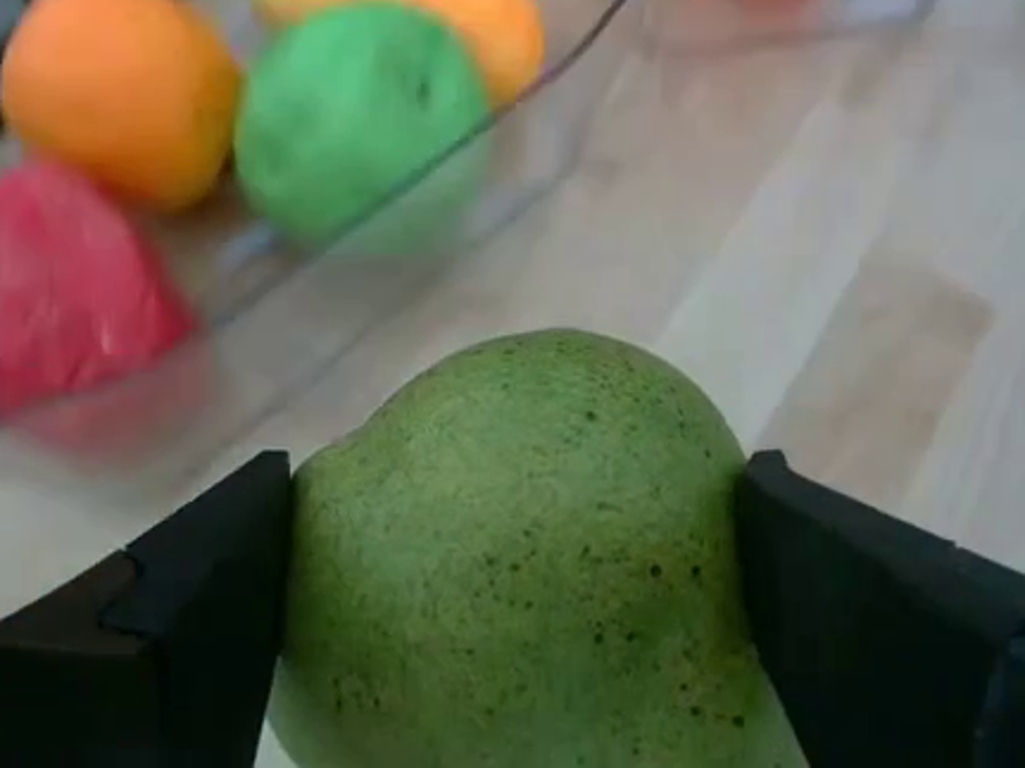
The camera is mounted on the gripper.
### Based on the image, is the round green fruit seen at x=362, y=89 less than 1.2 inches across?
no

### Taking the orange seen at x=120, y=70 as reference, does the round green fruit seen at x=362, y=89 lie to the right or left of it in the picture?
right

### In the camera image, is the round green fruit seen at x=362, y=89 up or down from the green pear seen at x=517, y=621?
up

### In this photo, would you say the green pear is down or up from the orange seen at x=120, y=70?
down

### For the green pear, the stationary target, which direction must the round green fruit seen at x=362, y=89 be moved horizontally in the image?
right

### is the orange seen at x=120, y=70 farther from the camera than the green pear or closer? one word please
farther

